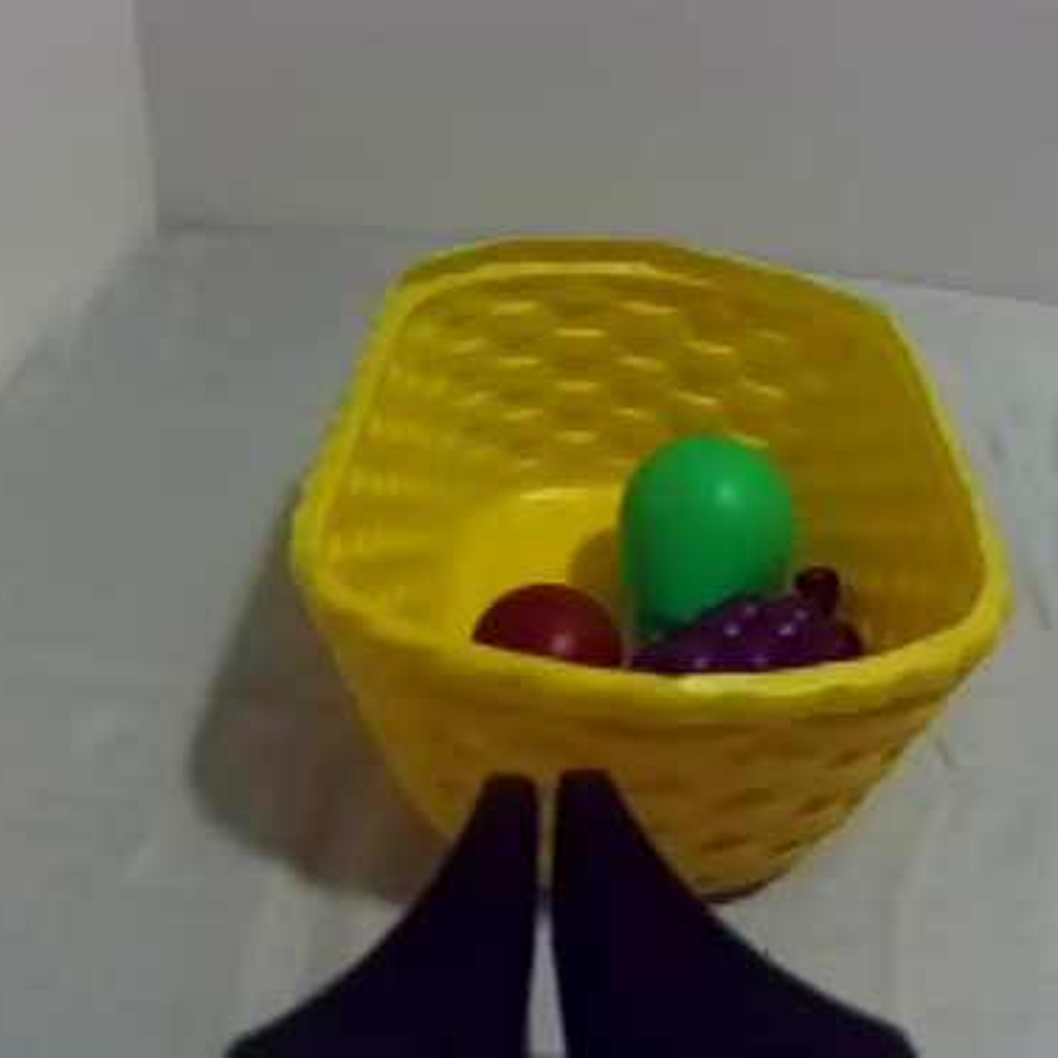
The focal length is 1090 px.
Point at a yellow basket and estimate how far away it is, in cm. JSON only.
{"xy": [564, 350], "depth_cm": 41.1}
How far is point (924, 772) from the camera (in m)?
0.341
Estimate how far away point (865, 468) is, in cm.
35.5
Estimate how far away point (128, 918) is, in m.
0.290
